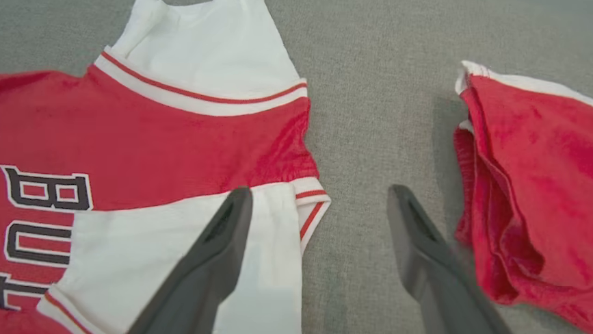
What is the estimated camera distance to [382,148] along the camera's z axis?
0.804ft

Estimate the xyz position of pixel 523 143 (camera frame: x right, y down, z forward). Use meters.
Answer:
(0.133, -0.014, 0.189)

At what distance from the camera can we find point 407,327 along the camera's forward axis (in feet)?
0.665

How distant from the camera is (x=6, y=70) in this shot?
26.6 centimetres

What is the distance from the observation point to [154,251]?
0.673 feet

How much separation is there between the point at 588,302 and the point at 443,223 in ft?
0.287

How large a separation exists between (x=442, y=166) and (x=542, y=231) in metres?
0.089

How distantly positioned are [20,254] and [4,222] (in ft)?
0.083

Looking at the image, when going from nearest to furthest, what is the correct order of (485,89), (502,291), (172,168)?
(502,291), (485,89), (172,168)

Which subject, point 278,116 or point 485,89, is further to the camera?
point 278,116

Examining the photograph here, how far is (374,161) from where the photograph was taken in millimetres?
241

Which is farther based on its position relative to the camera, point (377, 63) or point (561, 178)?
point (377, 63)

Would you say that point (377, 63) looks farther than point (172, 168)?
Yes

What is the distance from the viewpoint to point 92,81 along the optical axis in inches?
9.81

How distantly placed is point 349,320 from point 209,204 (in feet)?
0.368

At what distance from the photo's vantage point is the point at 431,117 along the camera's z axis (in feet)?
0.841

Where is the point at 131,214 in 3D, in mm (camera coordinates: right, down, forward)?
(-102, 29, 214)

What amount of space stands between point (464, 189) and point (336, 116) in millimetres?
104

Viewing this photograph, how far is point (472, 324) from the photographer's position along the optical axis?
62 mm

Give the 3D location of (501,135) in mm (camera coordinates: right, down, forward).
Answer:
(118, -18, 188)

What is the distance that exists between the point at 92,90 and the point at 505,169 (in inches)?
10.76

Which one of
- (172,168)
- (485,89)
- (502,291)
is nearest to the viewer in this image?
(502,291)

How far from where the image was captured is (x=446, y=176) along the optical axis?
238 mm
